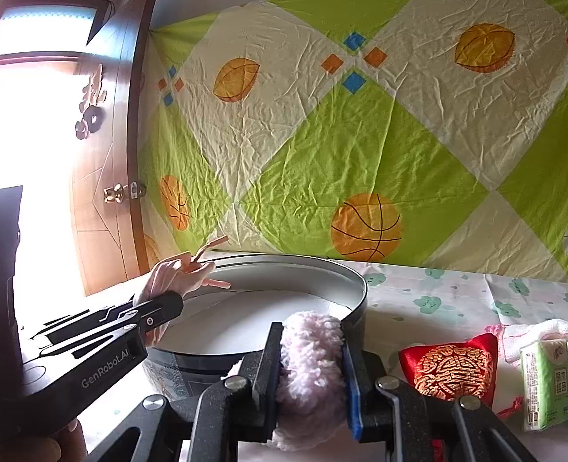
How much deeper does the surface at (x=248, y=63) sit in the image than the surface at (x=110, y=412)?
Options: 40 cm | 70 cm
40 cm
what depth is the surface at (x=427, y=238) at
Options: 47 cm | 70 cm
47 cm
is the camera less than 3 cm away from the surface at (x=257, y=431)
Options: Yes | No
No
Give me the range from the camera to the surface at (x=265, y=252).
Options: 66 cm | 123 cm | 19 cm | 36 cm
66 cm
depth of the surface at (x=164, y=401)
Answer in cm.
6 cm
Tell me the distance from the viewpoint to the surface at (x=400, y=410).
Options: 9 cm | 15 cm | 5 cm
5 cm
